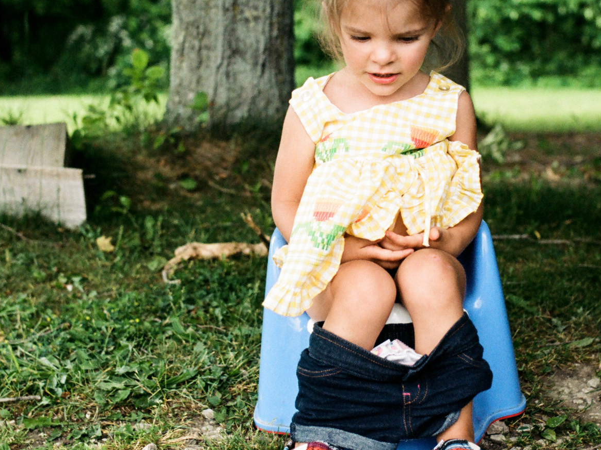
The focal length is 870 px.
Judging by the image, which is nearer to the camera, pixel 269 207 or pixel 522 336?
pixel 522 336

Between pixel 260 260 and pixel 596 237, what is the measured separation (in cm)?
132

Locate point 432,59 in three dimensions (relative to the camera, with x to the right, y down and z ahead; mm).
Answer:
(340, -428, 2217)

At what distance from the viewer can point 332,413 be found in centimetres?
187

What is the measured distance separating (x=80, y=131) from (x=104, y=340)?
1458 mm

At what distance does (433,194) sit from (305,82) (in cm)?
42

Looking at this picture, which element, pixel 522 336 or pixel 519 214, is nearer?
pixel 522 336

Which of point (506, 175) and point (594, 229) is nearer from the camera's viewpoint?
point (594, 229)

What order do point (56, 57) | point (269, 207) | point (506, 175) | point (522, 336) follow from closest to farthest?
point (522, 336) → point (269, 207) → point (506, 175) → point (56, 57)

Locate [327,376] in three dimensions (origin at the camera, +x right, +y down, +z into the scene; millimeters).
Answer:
(58, 322, 1873)

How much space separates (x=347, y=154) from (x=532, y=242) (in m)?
1.54

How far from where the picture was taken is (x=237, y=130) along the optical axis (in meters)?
3.80

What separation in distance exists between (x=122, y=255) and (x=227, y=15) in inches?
48.4

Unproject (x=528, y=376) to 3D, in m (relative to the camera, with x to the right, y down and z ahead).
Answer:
(0.61, 0.40, 2.34)

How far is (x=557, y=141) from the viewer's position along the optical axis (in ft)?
22.3

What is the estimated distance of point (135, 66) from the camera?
153 inches

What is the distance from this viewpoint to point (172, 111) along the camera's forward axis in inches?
153

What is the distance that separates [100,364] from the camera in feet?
7.77

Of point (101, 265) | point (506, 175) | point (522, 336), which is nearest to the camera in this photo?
point (522, 336)

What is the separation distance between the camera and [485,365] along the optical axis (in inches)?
74.0

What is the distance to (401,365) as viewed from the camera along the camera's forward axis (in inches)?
73.6

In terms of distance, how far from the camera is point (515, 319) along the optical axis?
8.72 ft

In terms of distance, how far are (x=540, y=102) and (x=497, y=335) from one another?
412 inches
